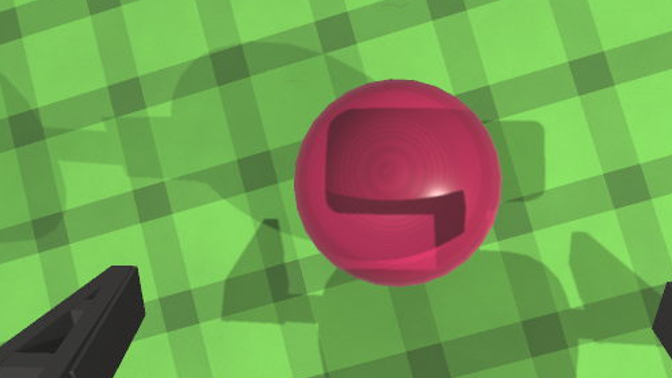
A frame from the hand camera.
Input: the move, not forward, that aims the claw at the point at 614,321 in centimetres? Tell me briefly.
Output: Move 8.2 centimetres to the right and 6.5 centimetres down.
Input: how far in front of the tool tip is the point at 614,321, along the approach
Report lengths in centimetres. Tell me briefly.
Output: Around 7.1 centimetres forward.
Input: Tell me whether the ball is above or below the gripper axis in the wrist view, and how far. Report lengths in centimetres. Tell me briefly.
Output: The ball is 0.5 centimetres up.
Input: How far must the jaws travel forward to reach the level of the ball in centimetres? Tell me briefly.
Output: 4.5 centimetres.
